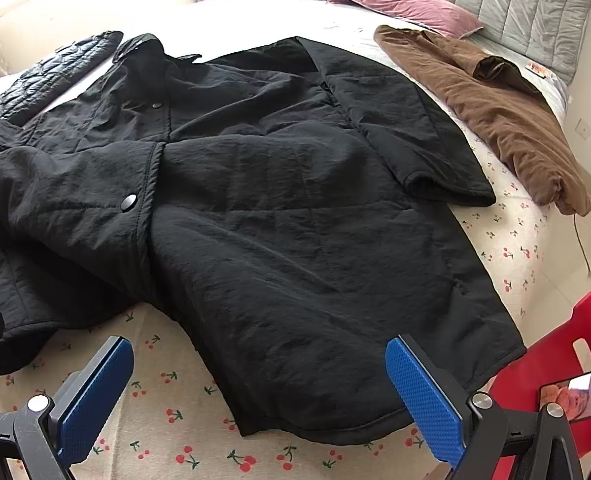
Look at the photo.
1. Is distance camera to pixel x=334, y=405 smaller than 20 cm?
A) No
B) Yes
B) Yes
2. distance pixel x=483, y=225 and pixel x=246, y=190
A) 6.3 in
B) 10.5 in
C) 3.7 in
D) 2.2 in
B) 10.5 in
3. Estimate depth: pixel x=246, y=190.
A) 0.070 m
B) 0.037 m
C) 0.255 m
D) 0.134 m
C) 0.255 m
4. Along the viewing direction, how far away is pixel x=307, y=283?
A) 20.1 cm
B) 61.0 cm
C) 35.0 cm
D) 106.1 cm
A) 20.1 cm
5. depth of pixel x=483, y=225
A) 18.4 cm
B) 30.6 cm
B) 30.6 cm
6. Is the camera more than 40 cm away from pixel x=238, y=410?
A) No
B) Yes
A) No
